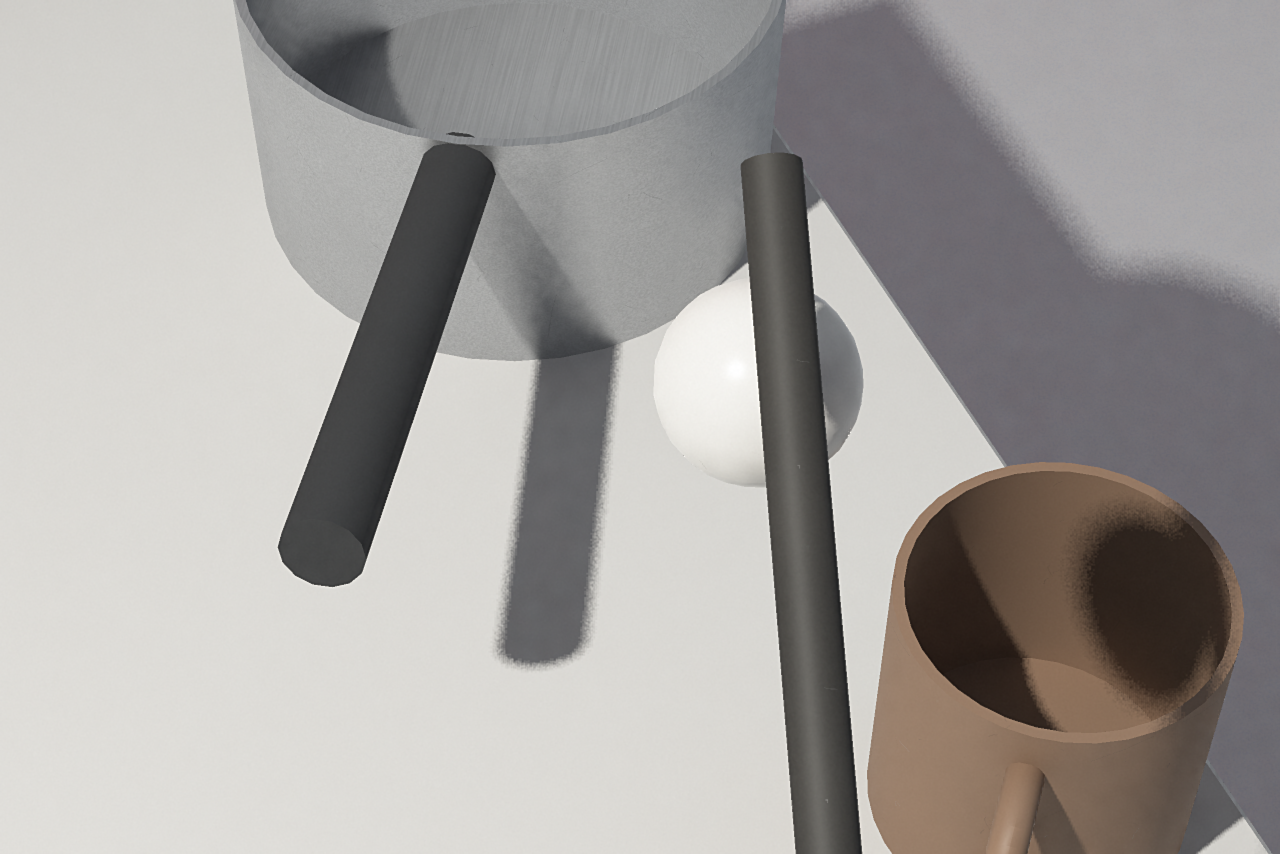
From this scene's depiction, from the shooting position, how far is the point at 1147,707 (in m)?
0.803

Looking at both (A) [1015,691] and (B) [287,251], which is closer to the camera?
(A) [1015,691]

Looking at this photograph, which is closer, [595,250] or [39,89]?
[595,250]

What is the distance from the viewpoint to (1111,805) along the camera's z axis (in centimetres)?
72.1

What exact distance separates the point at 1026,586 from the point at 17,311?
0.332 metres

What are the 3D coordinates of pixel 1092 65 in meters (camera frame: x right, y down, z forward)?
(0.329, -0.263, 2.090)

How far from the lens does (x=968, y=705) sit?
27.73 inches

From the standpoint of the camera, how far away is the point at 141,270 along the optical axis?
3.003ft

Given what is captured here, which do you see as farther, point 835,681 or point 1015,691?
point 1015,691

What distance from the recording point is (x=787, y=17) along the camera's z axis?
6.953 feet

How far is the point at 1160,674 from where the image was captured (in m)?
0.788

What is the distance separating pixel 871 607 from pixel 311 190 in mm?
210

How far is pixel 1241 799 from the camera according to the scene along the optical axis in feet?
5.522

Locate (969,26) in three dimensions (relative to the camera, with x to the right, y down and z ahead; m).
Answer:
(0.243, -0.295, 2.115)

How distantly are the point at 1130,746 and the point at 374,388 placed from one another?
0.209 m

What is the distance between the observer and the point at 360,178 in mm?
845

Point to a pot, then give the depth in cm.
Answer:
[535,205], 83.8 cm

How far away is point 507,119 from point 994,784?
13.09 inches
